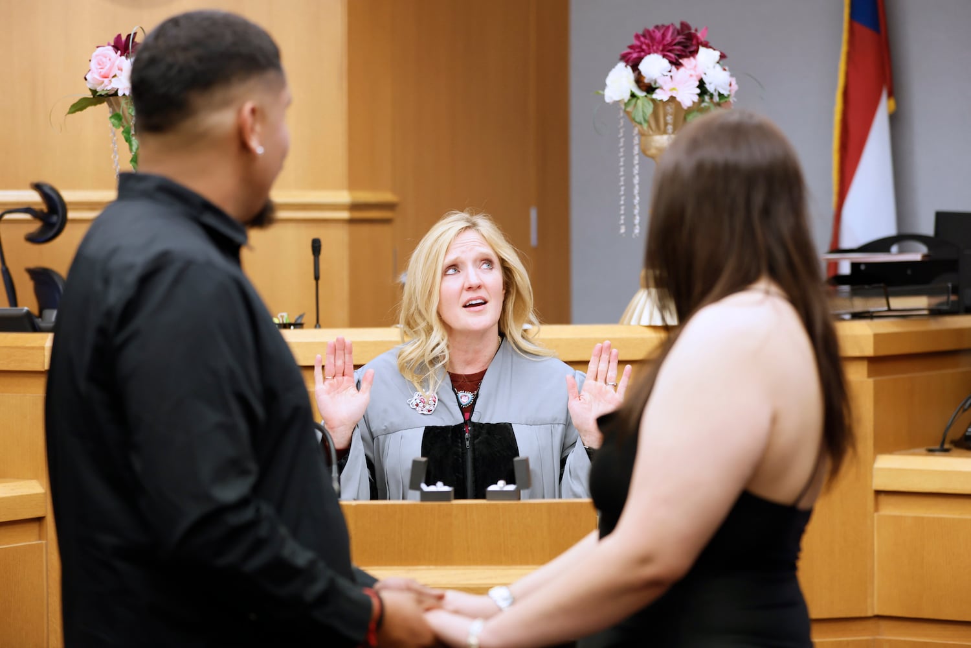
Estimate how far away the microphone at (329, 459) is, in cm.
467.2
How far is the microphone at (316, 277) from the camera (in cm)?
699.2
